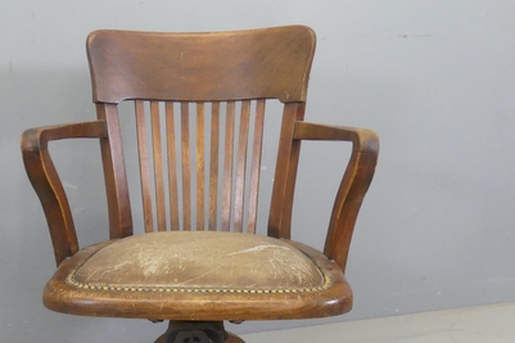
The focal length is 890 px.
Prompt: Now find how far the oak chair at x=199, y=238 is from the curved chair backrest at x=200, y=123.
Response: Close to 0.32 metres.

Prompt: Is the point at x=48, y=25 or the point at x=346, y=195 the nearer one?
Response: The point at x=346, y=195 is closest.

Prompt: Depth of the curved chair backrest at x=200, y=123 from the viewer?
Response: Roughly 1.76 metres from the viewpoint.

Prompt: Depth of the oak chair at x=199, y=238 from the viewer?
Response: Somewhere near 1.54 metres.

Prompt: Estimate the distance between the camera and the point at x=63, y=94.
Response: About 1.95 metres.

